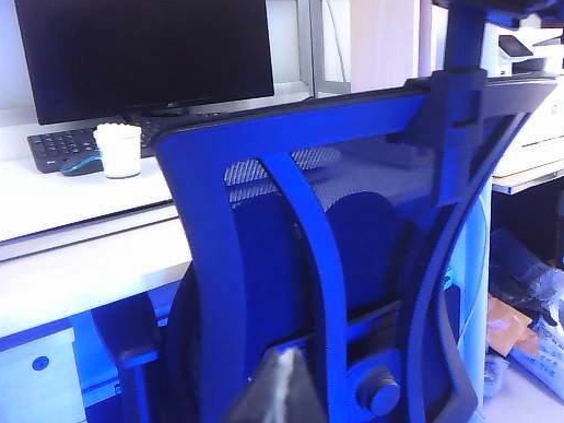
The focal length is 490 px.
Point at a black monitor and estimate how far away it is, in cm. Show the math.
Location: (125, 35)
Endpoints: (23, 40), (266, 14)
Span in the image = sqrt((266 - 23)^2 + (40 - 14)^2) = 244 px
Physical span: about 49.6 cm
Distance = focal length * physical span / span in the image = 490 * 49.6 / 244 = 99.6 cm
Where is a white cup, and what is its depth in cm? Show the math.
Location: (118, 141)
Endpoints: (117, 124), (117, 177)
Span in the image = 177 - 124 = 53 px
Physical span: about 9.3 cm
Distance = focal length * physical span / span in the image = 490 * 9.3 / 53 = 86.0 cm
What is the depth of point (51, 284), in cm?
62.9
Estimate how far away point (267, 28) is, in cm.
118.1
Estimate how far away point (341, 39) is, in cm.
127.7
